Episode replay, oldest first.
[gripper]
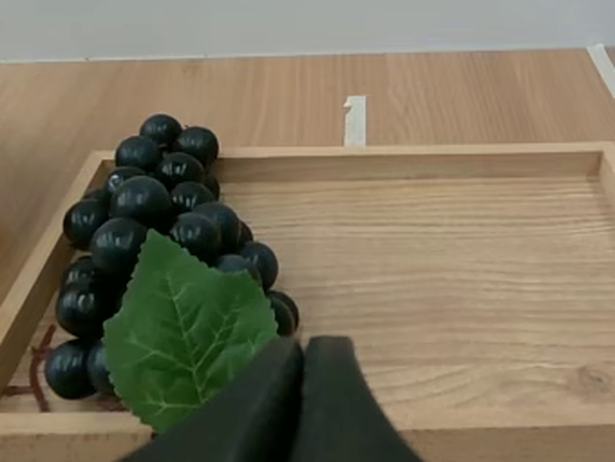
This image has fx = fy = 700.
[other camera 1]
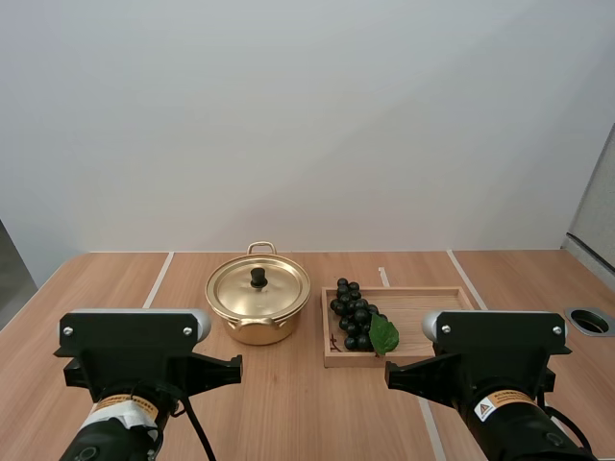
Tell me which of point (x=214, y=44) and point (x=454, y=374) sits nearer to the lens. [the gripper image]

point (x=454, y=374)

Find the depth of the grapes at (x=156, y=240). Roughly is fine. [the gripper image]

23 centimeters

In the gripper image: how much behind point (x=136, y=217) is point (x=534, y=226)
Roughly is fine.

6 centimeters

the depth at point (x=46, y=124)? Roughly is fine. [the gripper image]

43 centimeters

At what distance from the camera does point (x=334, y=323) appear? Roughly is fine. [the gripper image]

28 centimeters

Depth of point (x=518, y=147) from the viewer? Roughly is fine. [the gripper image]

34 centimeters

